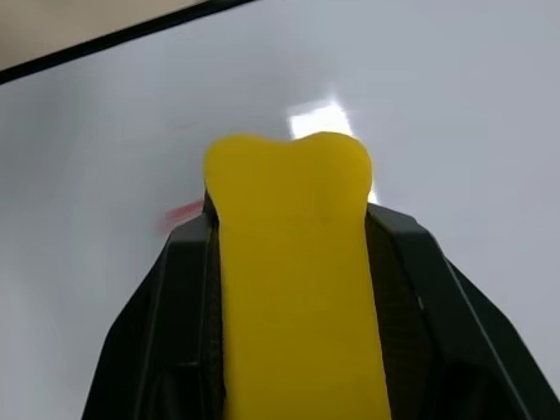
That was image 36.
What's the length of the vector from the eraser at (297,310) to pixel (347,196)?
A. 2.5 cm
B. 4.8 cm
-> A
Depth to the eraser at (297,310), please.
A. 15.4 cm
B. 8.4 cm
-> B
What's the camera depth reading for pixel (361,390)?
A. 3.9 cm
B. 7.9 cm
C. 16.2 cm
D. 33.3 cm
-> B
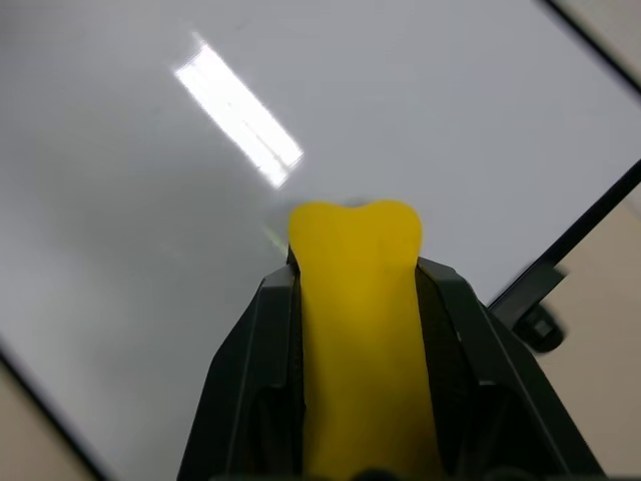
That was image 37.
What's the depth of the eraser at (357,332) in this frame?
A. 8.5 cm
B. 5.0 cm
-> A
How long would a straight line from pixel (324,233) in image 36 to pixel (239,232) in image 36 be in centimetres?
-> 1.6 cm
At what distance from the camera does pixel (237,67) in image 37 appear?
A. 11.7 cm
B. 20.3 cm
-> A
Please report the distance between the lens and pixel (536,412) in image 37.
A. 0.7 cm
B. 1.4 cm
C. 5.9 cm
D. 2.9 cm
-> C
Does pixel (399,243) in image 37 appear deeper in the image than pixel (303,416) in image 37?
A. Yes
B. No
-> A
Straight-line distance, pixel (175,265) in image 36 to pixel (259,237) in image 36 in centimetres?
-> 1.7 cm
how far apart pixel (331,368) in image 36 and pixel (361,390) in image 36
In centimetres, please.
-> 0.5 cm
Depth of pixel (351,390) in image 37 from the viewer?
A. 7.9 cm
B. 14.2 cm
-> A
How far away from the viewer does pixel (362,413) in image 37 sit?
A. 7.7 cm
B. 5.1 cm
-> A
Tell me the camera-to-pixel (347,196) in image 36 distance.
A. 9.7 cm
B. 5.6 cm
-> A
